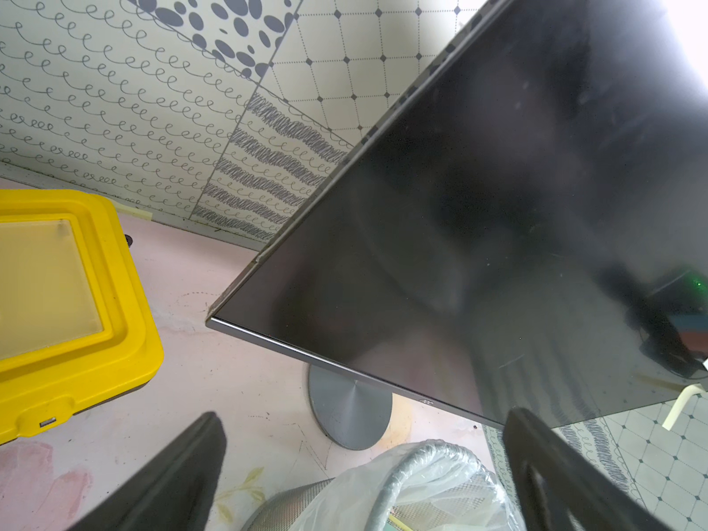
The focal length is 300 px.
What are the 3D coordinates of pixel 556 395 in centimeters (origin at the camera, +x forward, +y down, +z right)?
(41.6, 17.3, 28.9)

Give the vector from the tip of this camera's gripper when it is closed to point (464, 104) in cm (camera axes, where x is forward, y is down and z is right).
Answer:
(3.9, -11.9, 4.8)

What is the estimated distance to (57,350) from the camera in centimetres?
21.3

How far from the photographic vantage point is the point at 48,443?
12.28 inches

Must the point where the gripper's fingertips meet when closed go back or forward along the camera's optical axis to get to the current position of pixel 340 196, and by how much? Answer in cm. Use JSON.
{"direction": "forward", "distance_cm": 7.6}

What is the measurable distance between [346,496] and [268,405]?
0.821 ft

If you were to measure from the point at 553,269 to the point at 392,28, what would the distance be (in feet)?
0.97

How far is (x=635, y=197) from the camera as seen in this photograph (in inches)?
6.74

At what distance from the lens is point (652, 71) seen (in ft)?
0.41

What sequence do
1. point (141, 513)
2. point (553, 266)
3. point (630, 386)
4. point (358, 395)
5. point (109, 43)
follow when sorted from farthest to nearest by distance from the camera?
1. point (358, 395)
2. point (630, 386)
3. point (109, 43)
4. point (553, 266)
5. point (141, 513)

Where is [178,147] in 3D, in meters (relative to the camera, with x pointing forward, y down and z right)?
(0.416, -0.153, -0.241)

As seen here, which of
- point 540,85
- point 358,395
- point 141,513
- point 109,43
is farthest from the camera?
point 358,395

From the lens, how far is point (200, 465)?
3.35 inches

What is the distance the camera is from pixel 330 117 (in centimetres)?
40.6

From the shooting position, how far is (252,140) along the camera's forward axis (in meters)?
0.42

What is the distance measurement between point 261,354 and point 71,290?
0.950 feet

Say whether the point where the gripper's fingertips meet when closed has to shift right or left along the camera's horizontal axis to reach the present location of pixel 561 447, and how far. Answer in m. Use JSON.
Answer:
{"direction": "right", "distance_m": 0.049}

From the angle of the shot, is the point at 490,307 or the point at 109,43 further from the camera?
the point at 109,43

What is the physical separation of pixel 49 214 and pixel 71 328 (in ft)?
0.30

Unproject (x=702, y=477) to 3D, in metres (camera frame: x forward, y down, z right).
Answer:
(0.526, 0.364, 0.639)

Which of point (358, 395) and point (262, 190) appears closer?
point (262, 190)

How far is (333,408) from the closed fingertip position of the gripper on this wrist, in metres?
0.46

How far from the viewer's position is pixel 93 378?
0.729 feet

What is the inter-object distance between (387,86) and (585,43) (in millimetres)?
298

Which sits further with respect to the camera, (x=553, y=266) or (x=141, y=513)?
(x=553, y=266)

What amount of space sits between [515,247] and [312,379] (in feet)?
1.35

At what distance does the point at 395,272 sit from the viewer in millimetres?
220
